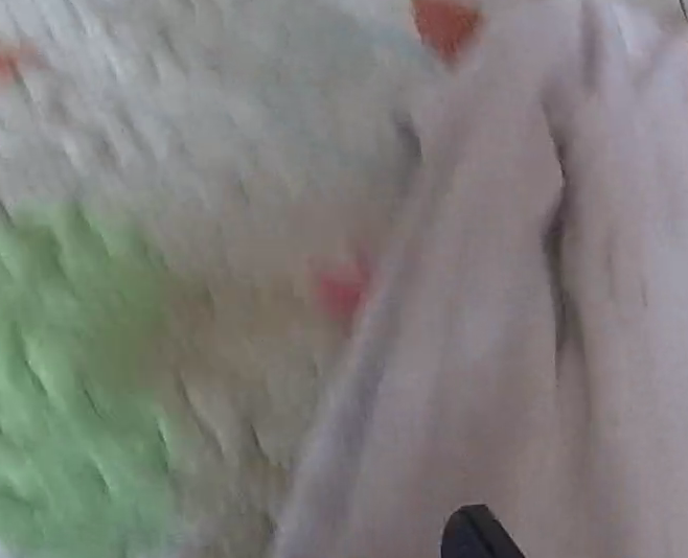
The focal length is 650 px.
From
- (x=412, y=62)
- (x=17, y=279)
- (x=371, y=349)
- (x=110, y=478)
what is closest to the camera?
(x=110, y=478)

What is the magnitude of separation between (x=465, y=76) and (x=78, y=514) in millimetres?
254

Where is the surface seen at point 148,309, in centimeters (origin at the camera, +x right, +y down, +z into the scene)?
(-5.8, 0.9, 18.7)

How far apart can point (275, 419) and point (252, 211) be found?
0.077 metres

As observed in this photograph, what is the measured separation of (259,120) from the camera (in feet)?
0.811

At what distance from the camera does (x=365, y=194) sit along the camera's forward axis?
241 millimetres

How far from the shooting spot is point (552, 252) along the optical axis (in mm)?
253

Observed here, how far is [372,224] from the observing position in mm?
234

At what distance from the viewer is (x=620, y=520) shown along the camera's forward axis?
0.195 m

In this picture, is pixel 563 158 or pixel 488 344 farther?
pixel 563 158

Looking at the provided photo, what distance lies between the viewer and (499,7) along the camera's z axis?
0.340 meters

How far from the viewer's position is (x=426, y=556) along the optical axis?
0.173 m

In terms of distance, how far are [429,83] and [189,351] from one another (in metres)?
0.177

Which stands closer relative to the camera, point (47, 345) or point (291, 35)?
point (47, 345)

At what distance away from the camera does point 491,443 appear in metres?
0.198

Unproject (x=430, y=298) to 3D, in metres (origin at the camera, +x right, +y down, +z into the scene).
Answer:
(0.030, 0.006, 0.222)

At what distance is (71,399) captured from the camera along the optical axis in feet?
0.538

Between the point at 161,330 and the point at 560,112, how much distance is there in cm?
22.6

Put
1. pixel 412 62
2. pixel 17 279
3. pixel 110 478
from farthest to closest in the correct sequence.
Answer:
pixel 412 62 > pixel 17 279 > pixel 110 478

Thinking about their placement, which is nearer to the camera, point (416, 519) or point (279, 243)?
point (416, 519)

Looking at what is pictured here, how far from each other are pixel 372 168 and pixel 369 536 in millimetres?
139

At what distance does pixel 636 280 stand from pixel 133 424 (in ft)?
0.679

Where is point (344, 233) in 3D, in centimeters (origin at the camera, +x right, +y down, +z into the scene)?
(0.0, -1.6, 22.7)
